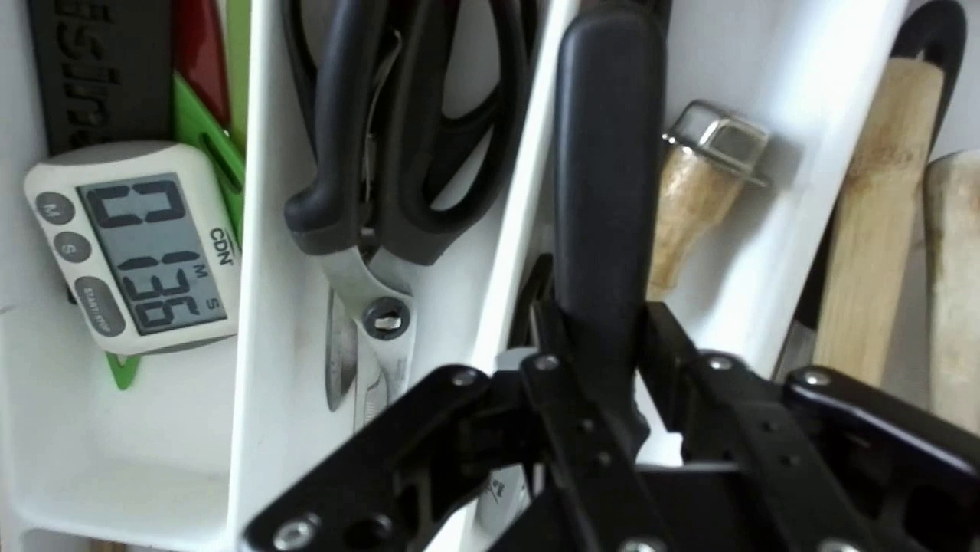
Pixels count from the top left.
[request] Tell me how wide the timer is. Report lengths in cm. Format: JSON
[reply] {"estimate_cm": 6}
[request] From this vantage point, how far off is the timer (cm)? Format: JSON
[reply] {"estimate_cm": 21}
